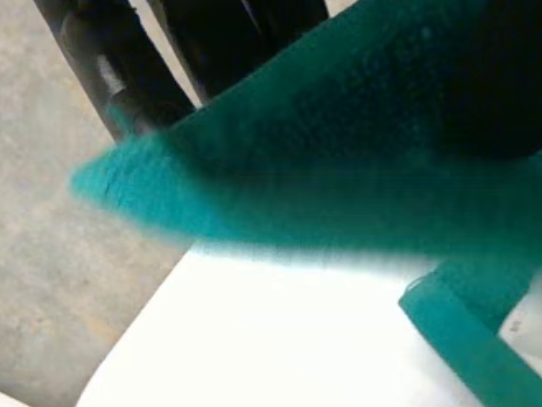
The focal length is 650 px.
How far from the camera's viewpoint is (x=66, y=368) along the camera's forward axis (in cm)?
61.2

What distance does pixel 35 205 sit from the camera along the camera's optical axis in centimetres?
57.3

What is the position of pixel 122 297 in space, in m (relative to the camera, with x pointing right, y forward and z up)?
(-0.133, 0.609, -0.085)

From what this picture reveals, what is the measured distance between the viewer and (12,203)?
56.8 centimetres

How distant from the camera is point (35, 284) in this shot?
1.934 feet

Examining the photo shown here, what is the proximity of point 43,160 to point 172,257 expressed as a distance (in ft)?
0.456

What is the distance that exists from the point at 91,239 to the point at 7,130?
0.375ft

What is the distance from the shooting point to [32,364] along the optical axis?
606 mm

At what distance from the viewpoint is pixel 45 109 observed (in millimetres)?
555

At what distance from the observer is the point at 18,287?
0.587 metres

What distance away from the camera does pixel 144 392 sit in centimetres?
49.2

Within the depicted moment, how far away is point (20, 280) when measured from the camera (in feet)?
1.922

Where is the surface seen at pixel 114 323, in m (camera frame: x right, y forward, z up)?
(-0.141, 0.613, -0.110)

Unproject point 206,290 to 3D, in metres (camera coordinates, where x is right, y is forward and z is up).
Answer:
(-0.049, 0.518, -0.068)
